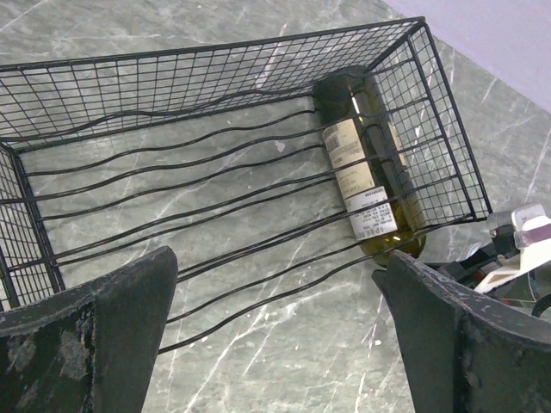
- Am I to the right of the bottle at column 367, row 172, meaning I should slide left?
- No
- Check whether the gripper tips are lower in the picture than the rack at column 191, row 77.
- Yes.
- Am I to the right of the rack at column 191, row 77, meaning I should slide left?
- Yes
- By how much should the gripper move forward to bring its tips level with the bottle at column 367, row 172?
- Roughly 7.6 inches ahead of the tips.
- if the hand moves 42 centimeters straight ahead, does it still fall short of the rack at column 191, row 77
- No
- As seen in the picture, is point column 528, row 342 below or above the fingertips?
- In the picture, point column 528, row 342 is below the fingertips.
